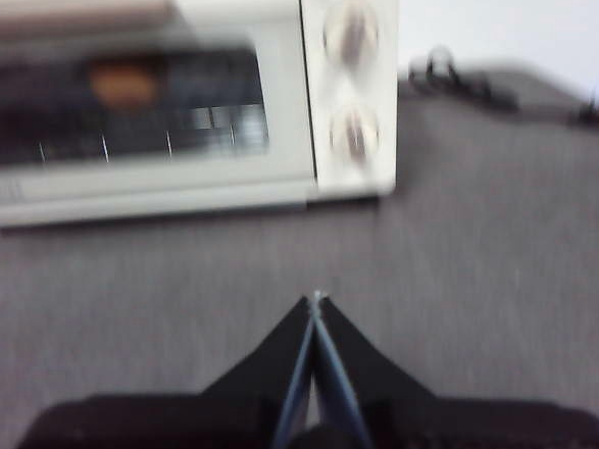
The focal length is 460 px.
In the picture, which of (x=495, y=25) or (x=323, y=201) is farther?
(x=495, y=25)

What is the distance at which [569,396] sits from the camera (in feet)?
0.76

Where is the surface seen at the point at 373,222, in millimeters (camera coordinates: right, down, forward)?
(63, -1, 385)

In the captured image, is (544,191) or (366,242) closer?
(366,242)

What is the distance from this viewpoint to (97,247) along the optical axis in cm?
38.9

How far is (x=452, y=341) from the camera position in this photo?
271 millimetres

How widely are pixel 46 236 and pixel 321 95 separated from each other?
0.879 ft

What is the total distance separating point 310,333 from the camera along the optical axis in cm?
10.9

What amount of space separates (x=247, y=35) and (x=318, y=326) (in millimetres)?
255

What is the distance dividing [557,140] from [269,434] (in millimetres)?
524

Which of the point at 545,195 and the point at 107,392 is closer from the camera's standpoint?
the point at 107,392

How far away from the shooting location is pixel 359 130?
34.5 cm

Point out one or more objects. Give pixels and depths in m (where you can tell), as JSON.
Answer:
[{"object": "oven", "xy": [281, 128], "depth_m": 0.350}, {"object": "black power cable", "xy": [473, 86]}, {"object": "grey table", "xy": [494, 261], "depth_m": 0.330}, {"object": "potato", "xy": [122, 86], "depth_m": 0.333}]

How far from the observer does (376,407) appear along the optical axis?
0.217 feet

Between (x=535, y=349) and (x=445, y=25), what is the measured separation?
1.961 ft

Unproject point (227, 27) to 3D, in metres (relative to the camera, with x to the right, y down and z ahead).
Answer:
(-0.048, -0.132, 0.308)

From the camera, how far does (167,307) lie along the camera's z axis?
0.32 metres

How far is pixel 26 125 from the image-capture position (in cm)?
34.7
